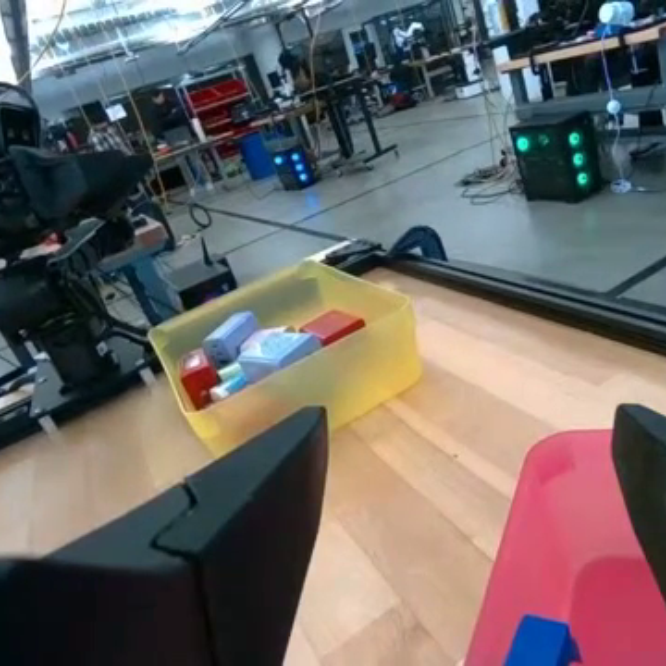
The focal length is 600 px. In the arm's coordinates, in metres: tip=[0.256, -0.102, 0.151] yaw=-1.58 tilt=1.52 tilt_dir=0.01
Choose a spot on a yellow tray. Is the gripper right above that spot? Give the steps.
Yellow tray: pixel (363, 369)
Where the gripper would land: below the image
Error right in the image ~ -0.097 m
Error up in the image ~ 0.311 m
Image right, in the arm's axes = (cos(yaw), sin(yaw)) = (cos(-1.58), sin(-1.58)) = (-0.009, -1.000)
Image up, in the arm's axes = (-sin(yaw), cos(yaw)) = (1.000, -0.009)
Move = error right * image right + error up * image up = -0.097 * (-0.009, -1.000) + 0.311 * (1.000, -0.009) = (0.312, 0.094) m
Target = tip + move = (0.256, -0.102) + (0.312, 0.094) = (0.568, -0.008) m
Length of the move = sqrt(0.312**2 + 0.094**2) = 0.326 m
Lined up (within 0.02 m)? 0.326 >= 0.02, so no
